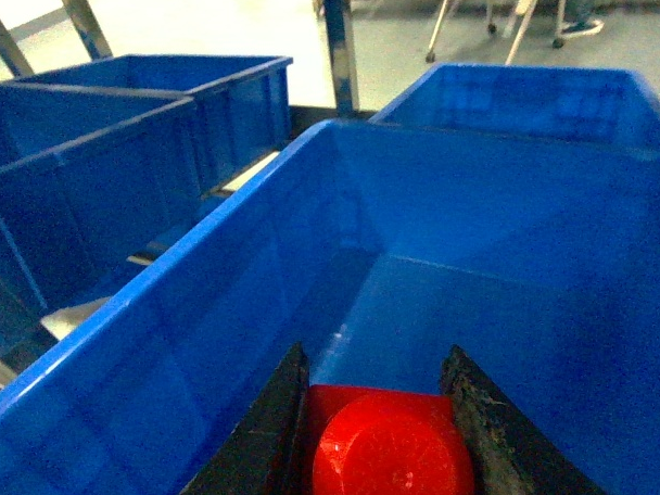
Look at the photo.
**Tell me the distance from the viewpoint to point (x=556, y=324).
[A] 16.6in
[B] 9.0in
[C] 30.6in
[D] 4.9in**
A

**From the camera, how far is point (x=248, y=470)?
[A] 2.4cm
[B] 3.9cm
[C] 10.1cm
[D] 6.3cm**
D

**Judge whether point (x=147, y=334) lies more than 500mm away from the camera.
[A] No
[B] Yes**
A

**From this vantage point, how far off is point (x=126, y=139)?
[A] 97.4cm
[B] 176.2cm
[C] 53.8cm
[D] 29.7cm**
C

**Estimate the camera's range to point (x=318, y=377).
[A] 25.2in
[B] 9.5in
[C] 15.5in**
C

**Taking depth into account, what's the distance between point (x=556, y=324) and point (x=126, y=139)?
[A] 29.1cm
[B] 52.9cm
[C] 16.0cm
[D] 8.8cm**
B

